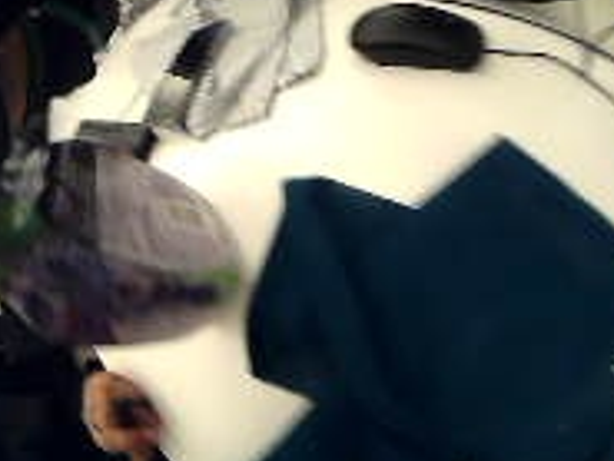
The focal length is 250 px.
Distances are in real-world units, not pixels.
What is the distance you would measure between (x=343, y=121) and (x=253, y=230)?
3.82 inches

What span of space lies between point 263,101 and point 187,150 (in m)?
0.08

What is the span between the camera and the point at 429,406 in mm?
100

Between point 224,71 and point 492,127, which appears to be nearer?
point 492,127

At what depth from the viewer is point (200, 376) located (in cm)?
16.2

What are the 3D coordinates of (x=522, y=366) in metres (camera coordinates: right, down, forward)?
(0.106, 0.072, 0.087)

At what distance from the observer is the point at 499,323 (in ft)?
0.32

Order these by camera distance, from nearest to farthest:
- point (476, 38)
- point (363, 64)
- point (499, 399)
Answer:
point (499, 399)
point (476, 38)
point (363, 64)

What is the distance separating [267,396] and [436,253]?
134mm

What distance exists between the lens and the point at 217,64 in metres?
0.21

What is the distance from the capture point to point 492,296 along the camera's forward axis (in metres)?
0.10

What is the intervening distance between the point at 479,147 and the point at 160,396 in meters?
0.30

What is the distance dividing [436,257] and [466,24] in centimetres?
17.5

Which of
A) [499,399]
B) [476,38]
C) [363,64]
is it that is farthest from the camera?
[363,64]

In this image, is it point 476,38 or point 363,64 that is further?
point 363,64

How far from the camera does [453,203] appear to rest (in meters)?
0.12

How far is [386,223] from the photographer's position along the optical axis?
0.428 ft

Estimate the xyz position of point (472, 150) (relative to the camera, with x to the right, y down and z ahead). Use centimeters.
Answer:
(10.2, -5.0, 12.9)

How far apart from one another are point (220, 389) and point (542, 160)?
0.871ft

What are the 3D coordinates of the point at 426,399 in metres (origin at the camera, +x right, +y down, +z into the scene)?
(0.057, 0.087, 0.102)

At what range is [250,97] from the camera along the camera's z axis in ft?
0.63

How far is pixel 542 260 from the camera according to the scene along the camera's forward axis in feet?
0.31

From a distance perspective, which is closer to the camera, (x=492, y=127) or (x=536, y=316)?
(x=536, y=316)
